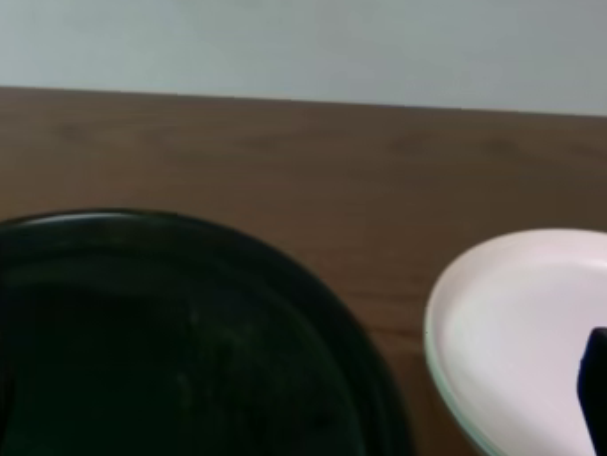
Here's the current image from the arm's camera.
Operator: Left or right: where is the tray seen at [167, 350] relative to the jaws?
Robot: left
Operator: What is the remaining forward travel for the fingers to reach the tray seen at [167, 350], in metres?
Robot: 0.179
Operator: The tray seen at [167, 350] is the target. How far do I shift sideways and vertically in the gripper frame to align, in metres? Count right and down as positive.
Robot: -0.067, 0.155
